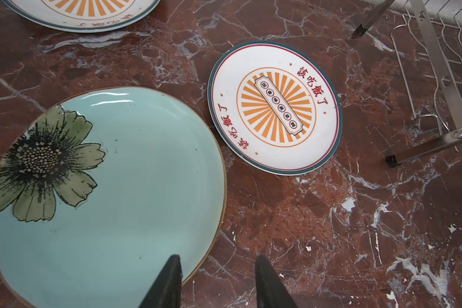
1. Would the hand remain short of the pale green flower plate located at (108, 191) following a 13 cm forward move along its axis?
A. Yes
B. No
B
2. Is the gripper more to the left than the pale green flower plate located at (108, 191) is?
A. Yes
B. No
B
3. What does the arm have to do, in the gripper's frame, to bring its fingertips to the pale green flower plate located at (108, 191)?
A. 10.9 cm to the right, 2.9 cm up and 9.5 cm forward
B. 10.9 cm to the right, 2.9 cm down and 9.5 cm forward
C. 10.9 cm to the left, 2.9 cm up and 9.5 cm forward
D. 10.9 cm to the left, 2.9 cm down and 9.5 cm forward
D
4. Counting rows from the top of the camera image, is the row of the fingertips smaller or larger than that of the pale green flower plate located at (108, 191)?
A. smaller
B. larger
B
